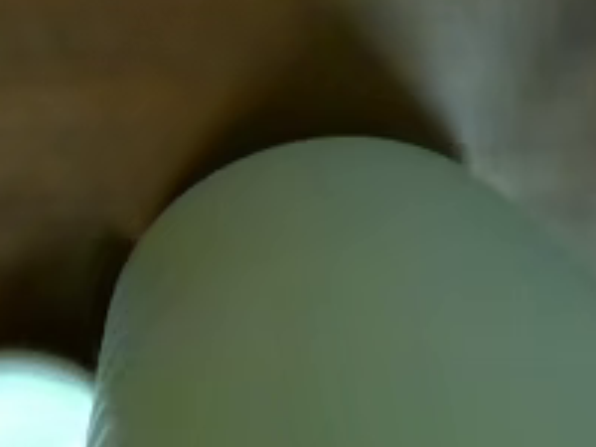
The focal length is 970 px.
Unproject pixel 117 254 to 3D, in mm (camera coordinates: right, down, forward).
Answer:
(-24, 4, 129)

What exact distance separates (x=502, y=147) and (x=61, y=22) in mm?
60

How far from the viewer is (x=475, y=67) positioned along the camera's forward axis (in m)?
0.127

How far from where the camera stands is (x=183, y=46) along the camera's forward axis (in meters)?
0.115

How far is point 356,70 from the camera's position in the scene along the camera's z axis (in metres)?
0.123

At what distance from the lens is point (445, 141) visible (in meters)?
0.133

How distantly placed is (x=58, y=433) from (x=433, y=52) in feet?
0.234

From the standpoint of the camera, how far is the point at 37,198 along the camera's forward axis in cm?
12.1

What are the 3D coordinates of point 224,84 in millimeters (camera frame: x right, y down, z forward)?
(-9, -17, 120)

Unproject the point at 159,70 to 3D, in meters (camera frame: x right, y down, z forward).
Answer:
(-0.017, -0.018, 0.116)

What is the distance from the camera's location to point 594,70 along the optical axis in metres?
0.132

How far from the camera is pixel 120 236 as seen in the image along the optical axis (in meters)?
0.128

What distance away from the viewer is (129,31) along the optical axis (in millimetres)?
113

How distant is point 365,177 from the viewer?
0.116 m
